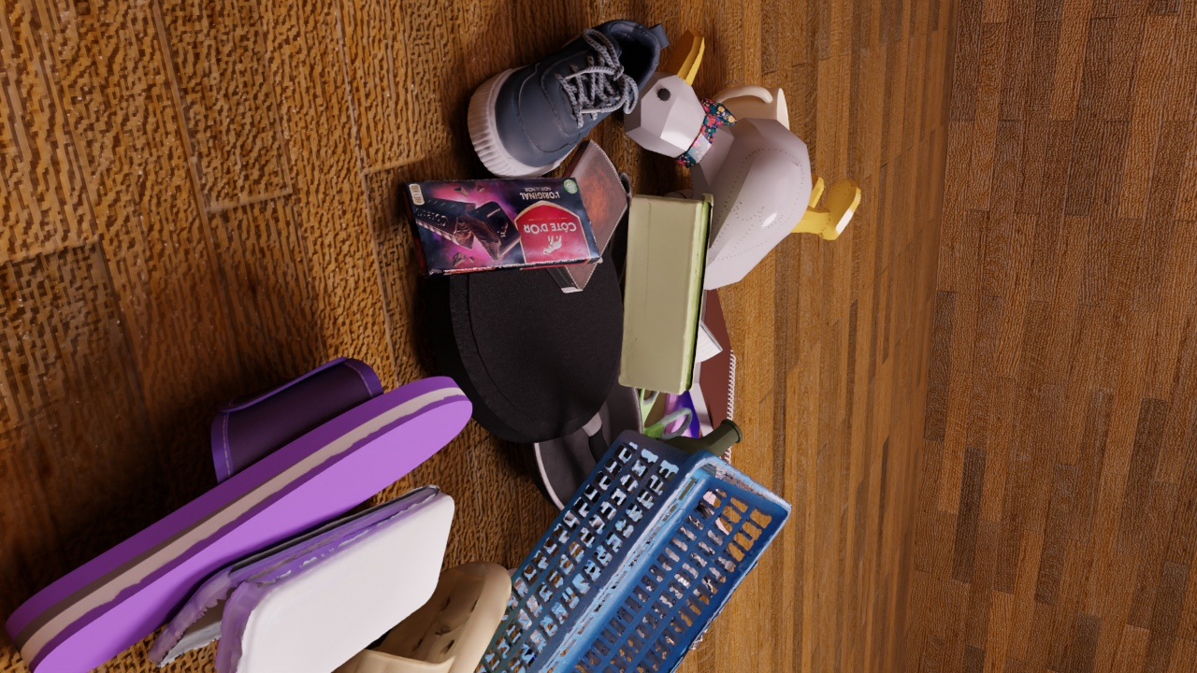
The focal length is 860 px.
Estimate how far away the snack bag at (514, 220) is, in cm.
65.6
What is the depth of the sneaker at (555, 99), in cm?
71.5
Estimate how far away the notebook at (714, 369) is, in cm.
106.9
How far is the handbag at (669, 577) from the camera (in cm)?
95.7
